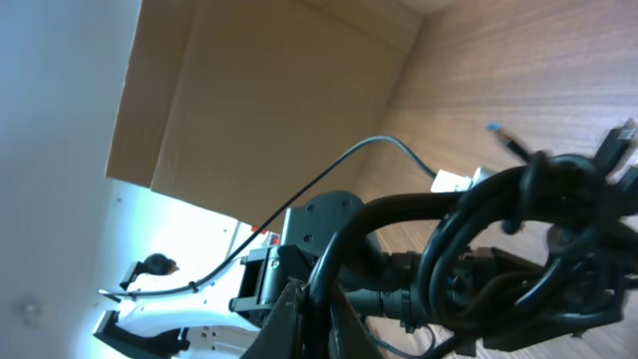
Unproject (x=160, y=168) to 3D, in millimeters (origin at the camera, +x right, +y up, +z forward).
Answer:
(-476, 33, 991)

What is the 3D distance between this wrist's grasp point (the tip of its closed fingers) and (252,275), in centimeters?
22.7

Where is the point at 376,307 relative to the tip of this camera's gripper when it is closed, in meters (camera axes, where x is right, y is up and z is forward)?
(0.049, -0.068, 0.164)

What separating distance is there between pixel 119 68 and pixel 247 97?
4.916 feet

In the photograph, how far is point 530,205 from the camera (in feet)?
0.337

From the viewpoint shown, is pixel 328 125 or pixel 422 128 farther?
pixel 328 125

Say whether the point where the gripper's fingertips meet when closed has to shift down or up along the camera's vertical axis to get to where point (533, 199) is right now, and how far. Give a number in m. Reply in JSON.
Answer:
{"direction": "up", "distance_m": 0.028}

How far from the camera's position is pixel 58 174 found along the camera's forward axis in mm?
2113

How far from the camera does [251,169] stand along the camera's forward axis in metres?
1.007

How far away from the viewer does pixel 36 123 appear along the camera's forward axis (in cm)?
199.7

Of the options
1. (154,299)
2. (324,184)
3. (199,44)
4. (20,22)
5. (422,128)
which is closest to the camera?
(154,299)

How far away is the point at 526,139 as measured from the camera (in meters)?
0.443

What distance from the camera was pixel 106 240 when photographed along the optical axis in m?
2.286

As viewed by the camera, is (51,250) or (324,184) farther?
(51,250)

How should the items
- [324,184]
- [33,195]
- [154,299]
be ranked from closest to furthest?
[154,299] < [324,184] < [33,195]

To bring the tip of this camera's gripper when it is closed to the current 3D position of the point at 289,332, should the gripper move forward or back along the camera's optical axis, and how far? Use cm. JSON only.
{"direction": "back", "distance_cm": 3.1}

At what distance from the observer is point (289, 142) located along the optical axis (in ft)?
3.258

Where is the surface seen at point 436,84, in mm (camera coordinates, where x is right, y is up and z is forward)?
(275, 216, 736)

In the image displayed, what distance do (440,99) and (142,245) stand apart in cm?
232.2

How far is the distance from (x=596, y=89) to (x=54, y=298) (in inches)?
124.89

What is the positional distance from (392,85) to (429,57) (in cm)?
17.0

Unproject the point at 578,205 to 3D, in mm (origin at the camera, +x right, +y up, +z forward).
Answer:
(89, -9, 108)

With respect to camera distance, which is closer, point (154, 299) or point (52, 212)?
point (154, 299)

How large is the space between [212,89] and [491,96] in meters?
0.723

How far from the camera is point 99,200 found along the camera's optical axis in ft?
7.220

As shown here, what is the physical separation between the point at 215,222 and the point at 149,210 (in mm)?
464

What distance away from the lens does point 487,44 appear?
595 mm
